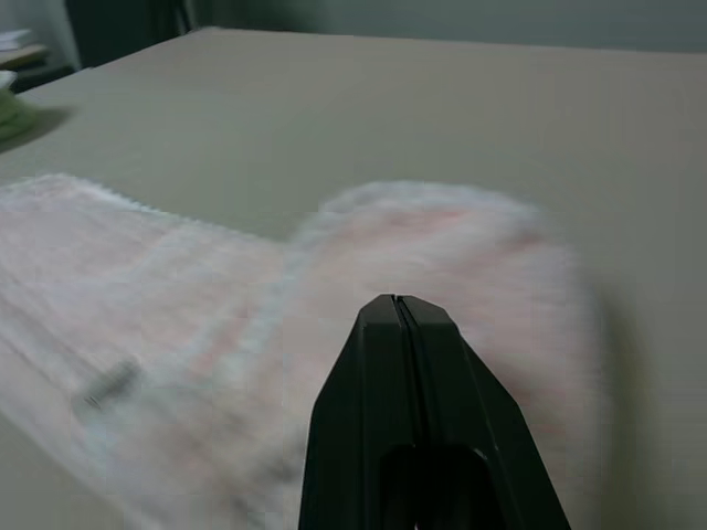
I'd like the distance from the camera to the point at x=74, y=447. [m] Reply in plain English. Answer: The distance between the lens and the point at x=74, y=447 is 0.148 meters.
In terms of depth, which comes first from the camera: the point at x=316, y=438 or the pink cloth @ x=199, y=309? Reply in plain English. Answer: Looking at the point at x=316, y=438 and the pink cloth @ x=199, y=309, the camera sits closer to the point at x=316, y=438.
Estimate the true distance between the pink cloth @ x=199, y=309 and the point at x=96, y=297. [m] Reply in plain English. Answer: The pink cloth @ x=199, y=309 and the point at x=96, y=297 are 0.063 meters apart.
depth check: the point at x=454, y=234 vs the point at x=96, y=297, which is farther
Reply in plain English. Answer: Between the point at x=454, y=234 and the point at x=96, y=297, the greater distance from the camera belongs to the point at x=96, y=297.
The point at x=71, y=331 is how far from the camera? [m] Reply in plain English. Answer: The camera sees the point at x=71, y=331 at a depth of 0.199 meters.
